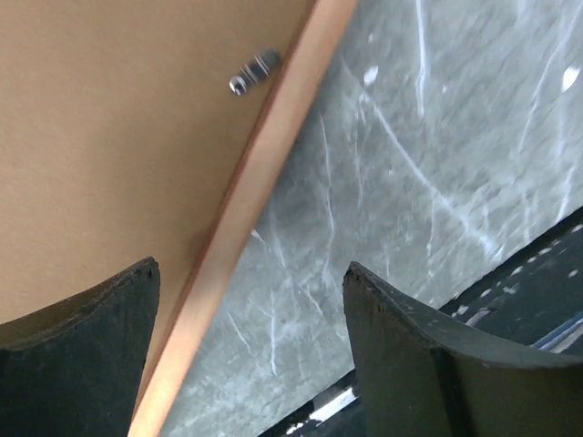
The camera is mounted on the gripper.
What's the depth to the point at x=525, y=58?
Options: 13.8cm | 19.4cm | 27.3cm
19.4cm
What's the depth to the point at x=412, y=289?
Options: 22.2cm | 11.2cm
22.2cm
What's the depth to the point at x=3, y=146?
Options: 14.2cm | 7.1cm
14.2cm
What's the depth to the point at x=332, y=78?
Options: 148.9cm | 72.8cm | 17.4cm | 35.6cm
17.4cm
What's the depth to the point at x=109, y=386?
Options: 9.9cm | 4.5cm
9.9cm
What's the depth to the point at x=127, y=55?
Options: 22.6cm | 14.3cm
14.3cm
